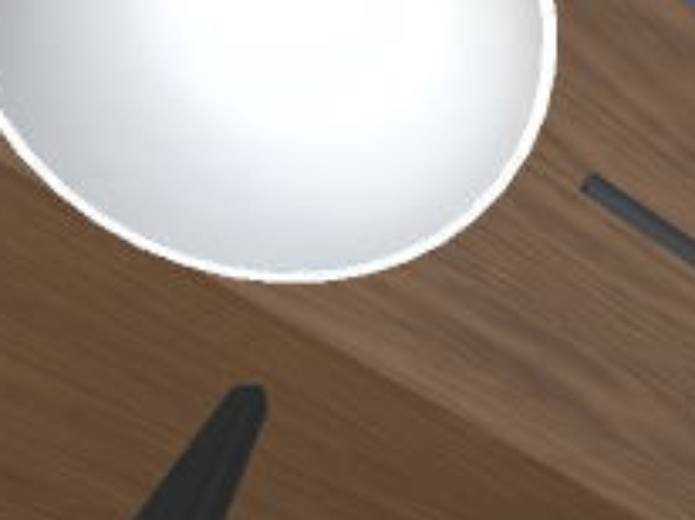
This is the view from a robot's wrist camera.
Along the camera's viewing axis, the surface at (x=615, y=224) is 0.239 meters out.
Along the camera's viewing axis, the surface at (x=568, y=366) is 0.272 meters out.
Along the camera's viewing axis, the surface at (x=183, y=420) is 1.450 meters out.
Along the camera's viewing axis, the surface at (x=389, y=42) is 0.213 meters out.
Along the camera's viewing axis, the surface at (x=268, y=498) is 1.535 meters out.
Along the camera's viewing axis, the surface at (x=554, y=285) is 0.254 meters out.
